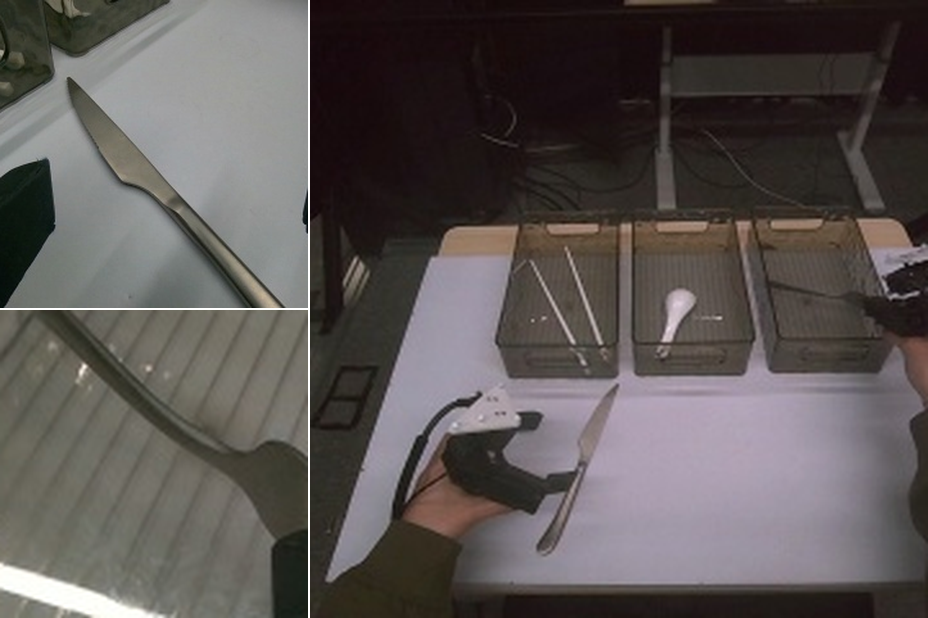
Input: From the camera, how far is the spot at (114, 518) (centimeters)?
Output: The spot at (114, 518) lies at roughly 19.4 cm from the camera.
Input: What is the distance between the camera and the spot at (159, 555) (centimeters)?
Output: The distance between the camera and the spot at (159, 555) comes out to 18.7 cm.
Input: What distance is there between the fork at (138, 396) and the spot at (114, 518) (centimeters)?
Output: The spot at (114, 518) lies at a distance from the fork at (138, 396) of about 4.5 cm.
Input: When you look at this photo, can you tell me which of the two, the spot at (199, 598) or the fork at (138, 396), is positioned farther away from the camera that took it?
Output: In terms of distance to the camera, between the spot at (199, 598) and the fork at (138, 396) the larger belongs to the fork at (138, 396).
